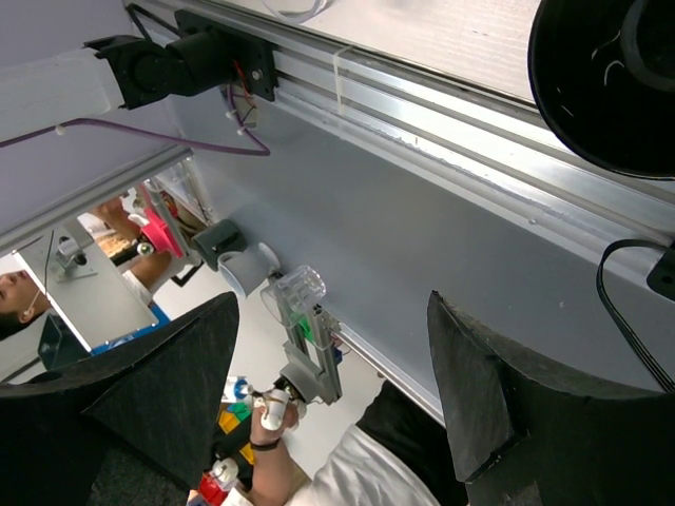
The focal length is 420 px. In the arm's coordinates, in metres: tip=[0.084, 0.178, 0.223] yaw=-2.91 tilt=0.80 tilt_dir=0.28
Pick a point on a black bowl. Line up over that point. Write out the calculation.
Black bowl: pixel (601, 58)
Going straight down, the gripper lands at: (550, 123)
Gap right in the picture ≈ 0.002 m
Gap up in the picture ≈ 0.025 m
Picture right, in the arm's axes = (cos(yaw), sin(yaw)) = (cos(-2.91), sin(-2.91)) = (-0.973, -0.230)
Picture up, in the arm's axes = (-sin(yaw), cos(yaw)) = (0.230, -0.973)
Move = gap right × picture right + gap up × picture up = 0.002 × (-0.973, -0.230) + 0.025 × (0.230, -0.973) = (0.004, -0.025) m
Target = tip + move = (0.084, 0.178) + (0.004, -0.025) = (0.088, 0.153) m
Distance to move = √(0.004² + (-0.025)²) = 0.025 m
Lined up to begin with (within 0.02 m)? 0.025 ≥ 0.02, so no
